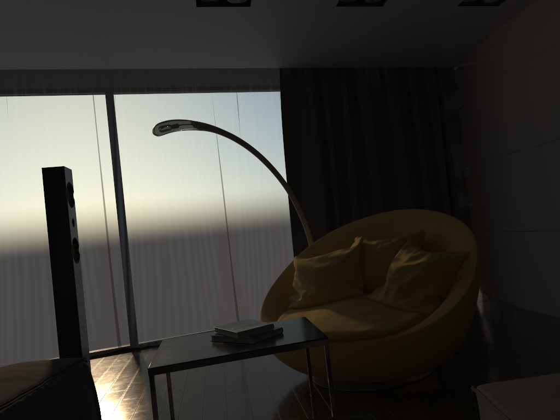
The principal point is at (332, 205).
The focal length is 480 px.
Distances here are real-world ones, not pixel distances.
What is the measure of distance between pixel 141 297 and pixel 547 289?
3612 millimetres

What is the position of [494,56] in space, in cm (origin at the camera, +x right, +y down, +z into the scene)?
(146, -134, 435)

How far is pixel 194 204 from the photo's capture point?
475 cm

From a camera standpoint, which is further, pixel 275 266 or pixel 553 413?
pixel 275 266

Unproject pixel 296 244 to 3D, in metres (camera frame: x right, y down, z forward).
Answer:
(-0.36, 0.38, 4.67)

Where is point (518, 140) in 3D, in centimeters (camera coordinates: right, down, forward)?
(160, -55, 415)

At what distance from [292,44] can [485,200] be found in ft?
8.06

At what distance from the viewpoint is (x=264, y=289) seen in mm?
4928

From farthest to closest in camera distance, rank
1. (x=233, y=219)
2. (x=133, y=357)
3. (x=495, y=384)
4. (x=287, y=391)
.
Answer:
1. (x=233, y=219)
2. (x=133, y=357)
3. (x=287, y=391)
4. (x=495, y=384)

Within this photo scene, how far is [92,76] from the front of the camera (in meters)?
4.54

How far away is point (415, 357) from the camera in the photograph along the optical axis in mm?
2475

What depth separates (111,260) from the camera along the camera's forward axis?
4464mm

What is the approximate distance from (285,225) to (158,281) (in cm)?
136

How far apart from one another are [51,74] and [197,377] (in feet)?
10.2

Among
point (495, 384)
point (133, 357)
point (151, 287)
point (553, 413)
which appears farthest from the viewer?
point (151, 287)

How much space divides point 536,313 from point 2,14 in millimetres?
4492

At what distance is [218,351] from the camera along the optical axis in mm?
1666

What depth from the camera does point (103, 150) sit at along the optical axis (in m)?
4.51

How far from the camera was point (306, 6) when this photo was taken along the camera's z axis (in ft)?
11.2

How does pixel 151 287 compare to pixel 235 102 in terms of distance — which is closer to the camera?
pixel 151 287

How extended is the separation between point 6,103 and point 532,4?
4.58 meters

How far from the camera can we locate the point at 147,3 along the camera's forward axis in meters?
3.09

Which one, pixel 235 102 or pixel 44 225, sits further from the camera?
pixel 235 102
